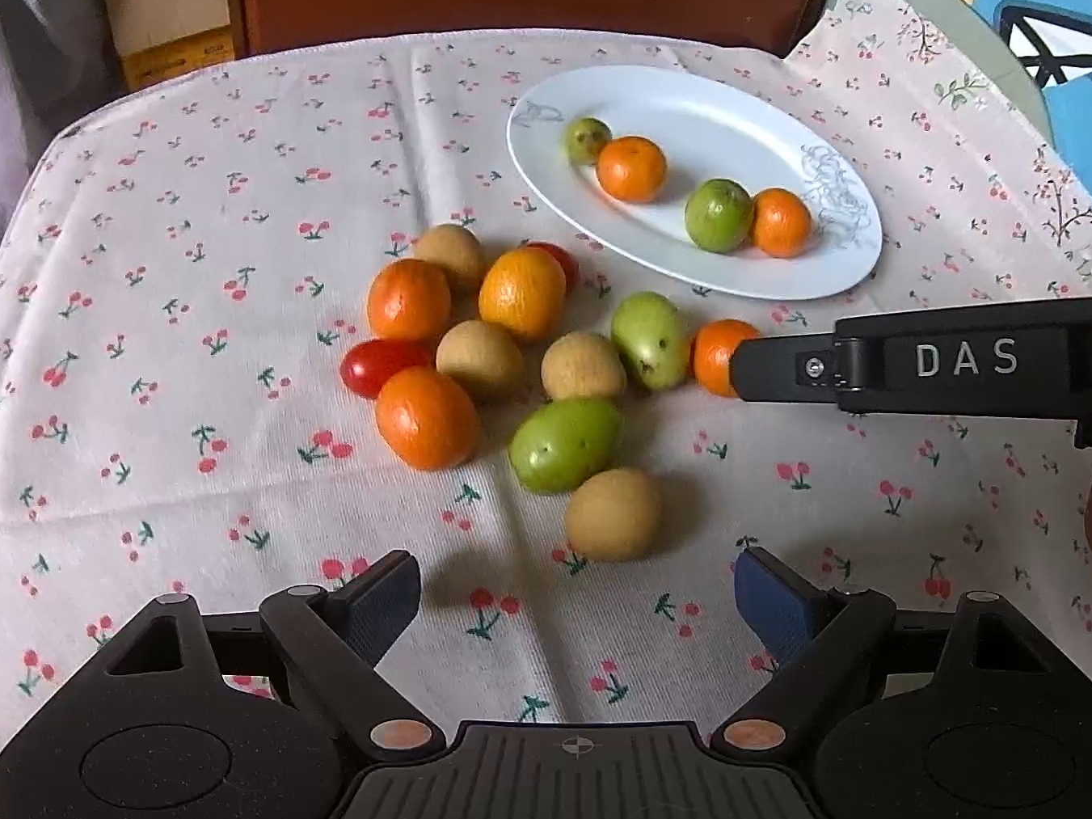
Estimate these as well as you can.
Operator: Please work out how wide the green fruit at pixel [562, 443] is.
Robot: Probably around 25 mm.
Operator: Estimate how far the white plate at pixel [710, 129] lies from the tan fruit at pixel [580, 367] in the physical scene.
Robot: Close to 221 mm.
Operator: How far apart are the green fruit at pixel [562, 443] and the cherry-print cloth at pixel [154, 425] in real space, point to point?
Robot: Just about 143 mm.
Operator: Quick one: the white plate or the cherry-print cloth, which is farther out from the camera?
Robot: The white plate is further.
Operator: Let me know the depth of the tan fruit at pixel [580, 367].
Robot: About 190 mm from the camera.
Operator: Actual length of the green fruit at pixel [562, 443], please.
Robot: It's 36 mm long.
